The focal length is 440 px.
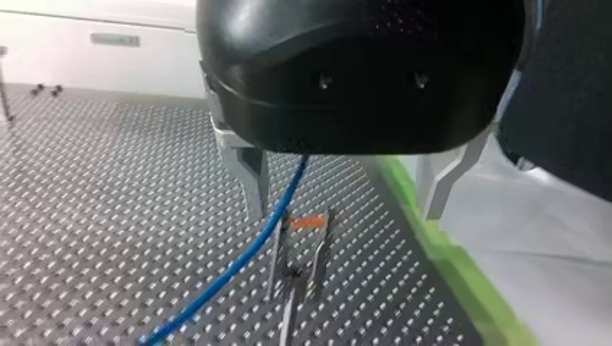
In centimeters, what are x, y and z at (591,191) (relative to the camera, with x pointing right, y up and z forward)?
(47.1, -0.7, 74.0)

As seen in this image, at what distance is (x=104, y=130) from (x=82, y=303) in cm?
36.1

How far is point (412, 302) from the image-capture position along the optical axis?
0.424m

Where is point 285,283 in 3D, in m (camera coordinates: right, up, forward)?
(-0.015, -0.055, 0.251)

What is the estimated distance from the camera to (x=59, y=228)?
44.7 centimetres

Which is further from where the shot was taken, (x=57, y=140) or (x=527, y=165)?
(x=527, y=165)

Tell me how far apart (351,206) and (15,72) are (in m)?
1.071

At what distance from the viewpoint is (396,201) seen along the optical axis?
0.593 m

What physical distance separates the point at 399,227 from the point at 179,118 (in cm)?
41.5

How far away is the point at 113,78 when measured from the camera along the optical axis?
120.8cm

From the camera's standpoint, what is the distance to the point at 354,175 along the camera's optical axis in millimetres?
644

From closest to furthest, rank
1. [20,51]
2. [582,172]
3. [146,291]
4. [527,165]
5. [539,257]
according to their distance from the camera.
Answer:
[146,291], [539,257], [582,172], [527,165], [20,51]

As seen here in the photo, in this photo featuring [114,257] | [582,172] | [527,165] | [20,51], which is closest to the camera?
[114,257]

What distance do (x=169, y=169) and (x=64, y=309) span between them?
25.5 centimetres

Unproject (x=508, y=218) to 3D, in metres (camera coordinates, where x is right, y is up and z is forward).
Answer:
(0.278, -0.045, 0.620)

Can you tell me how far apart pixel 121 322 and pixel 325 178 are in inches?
13.39

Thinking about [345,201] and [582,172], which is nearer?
[345,201]

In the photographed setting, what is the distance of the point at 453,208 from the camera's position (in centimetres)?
60.9

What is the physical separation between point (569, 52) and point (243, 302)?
2.367 feet

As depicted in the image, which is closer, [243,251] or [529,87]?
[243,251]

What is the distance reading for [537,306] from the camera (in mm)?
448

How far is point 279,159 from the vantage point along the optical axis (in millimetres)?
654

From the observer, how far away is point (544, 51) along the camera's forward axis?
825mm
